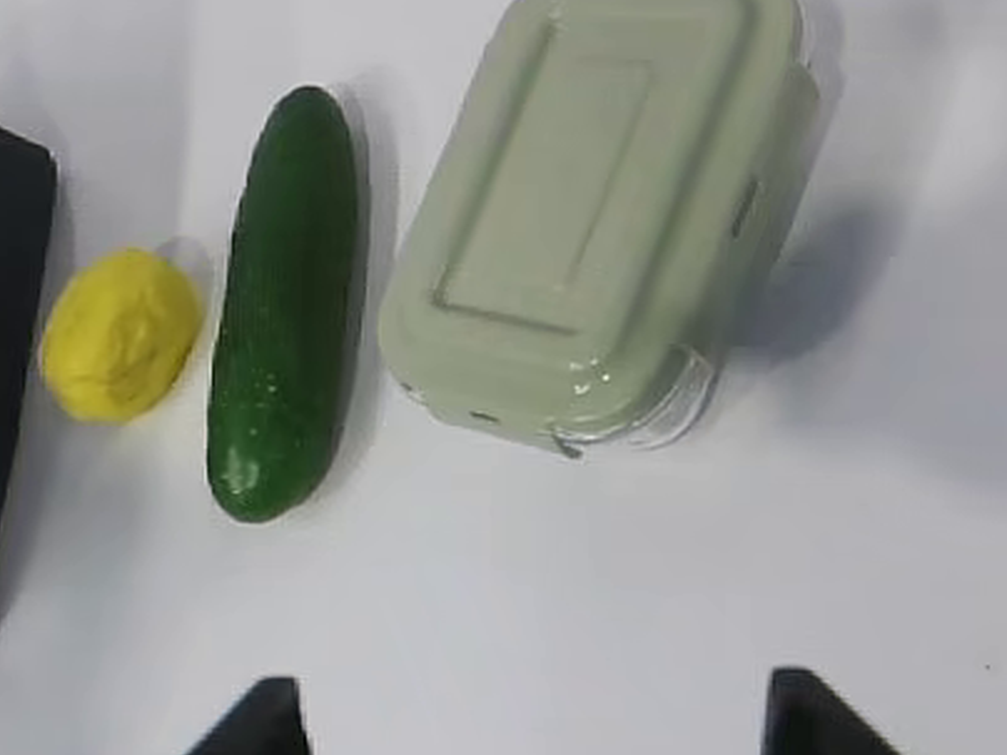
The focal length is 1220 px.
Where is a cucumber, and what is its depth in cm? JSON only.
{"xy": [277, 365], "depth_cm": 39.5}
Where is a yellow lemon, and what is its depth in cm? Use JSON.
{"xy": [123, 322], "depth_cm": 44.0}
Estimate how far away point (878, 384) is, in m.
0.336
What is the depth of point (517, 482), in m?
0.380
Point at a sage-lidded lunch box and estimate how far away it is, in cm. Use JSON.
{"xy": [606, 208], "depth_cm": 31.9}
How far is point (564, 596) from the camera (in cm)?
36.1
